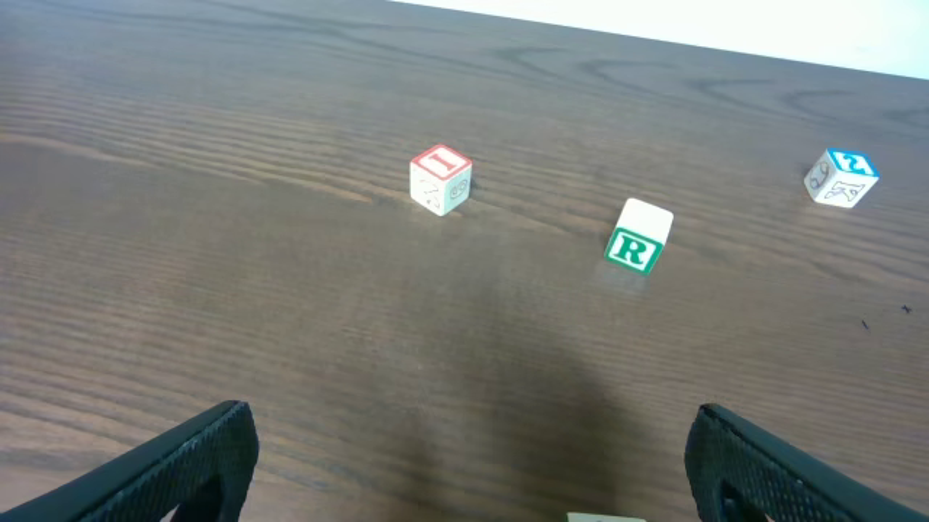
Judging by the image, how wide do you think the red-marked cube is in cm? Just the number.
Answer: 3.8
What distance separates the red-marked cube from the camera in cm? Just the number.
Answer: 30.0
